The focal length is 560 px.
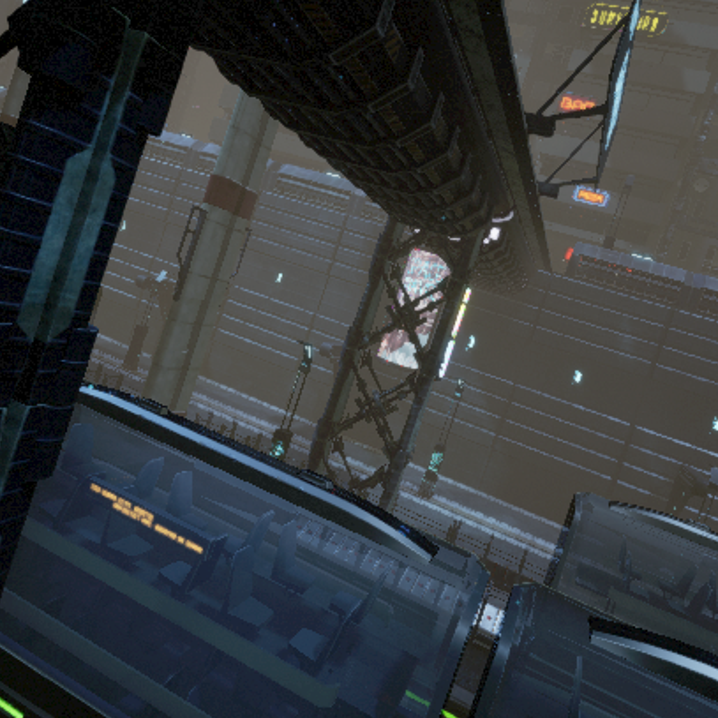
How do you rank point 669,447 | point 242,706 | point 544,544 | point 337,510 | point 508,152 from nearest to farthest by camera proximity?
point 337,510, point 242,706, point 508,152, point 544,544, point 669,447

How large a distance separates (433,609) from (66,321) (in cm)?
1360

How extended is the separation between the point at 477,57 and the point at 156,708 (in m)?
10.6

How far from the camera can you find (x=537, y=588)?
1832cm

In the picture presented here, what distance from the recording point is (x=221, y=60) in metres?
7.79

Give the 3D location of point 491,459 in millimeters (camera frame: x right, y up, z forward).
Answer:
(7019, -5193, 29423)

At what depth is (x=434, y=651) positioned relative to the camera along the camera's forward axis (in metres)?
15.1

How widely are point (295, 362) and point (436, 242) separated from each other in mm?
16714

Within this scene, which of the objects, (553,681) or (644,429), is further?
(644,429)

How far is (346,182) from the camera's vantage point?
109 ft

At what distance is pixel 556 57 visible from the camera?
4016cm

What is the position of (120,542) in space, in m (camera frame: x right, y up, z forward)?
(-3.13, -2.42, 8.00)

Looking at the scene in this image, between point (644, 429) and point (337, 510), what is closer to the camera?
point (337, 510)

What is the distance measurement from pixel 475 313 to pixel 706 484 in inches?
519

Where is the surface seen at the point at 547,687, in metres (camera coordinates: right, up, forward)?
(3.90, -6.67, 11.68)

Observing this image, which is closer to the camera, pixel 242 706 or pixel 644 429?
pixel 242 706

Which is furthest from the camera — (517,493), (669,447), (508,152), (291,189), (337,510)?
(291,189)

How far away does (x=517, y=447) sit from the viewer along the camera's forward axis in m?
28.7

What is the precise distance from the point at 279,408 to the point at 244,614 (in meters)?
26.8

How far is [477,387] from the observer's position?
1165 inches

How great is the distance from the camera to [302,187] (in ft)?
112

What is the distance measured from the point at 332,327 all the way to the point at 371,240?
5.41 m

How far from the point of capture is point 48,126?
3958 millimetres
